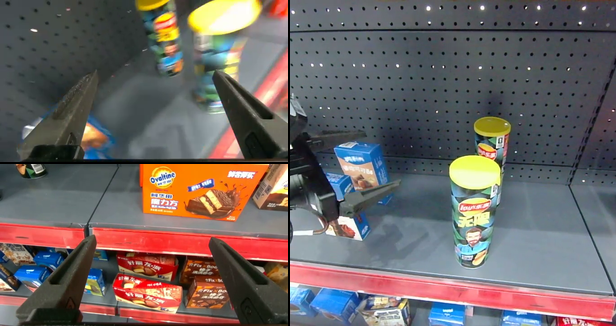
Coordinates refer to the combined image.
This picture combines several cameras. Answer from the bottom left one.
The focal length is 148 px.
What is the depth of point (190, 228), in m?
0.249
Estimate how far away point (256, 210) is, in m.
0.286
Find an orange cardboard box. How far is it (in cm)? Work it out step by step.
Position in the image: (203, 188)
Edges: (142, 192), (252, 192)
Apparent size = 252 - 142 = 110 px
True size ≈ 16.9 cm
Depth = focal length · true size / apparent size = 148 · 16.9 / 110 = 22.7 cm
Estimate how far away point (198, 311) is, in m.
0.531
